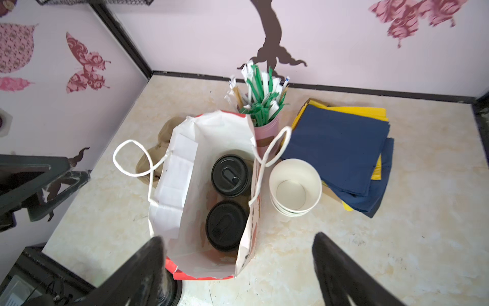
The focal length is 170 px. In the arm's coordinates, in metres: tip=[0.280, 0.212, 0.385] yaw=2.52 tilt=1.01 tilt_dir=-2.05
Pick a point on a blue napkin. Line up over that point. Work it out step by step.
Blue napkin: at (338, 140)
Spot straight below the gripper: (268, 249)
Error right in the picture ~ 0.205 m
Error up in the picture ~ 0.228 m
Picture right, in the arm's axes = (cos(yaw), sin(yaw)) = (cos(2.52), sin(2.52)) = (-0.813, 0.582)
Picture up, in the arm's axes = (-sin(yaw), cos(yaw)) = (-0.582, -0.813)
Move = error right * picture right + error up * picture up = 0.205 * (-0.813, 0.582) + 0.228 * (-0.582, -0.813) = (-0.299, -0.066) m
Goal = tip + move = (0.280, 0.212) + (-0.299, -0.066) = (-0.019, 0.146) m
Length of the move = sqrt((-0.299)**2 + (-0.066)**2) = 0.306 m
Already lined up (within 0.02 m)? 0.306 >= 0.02, so no
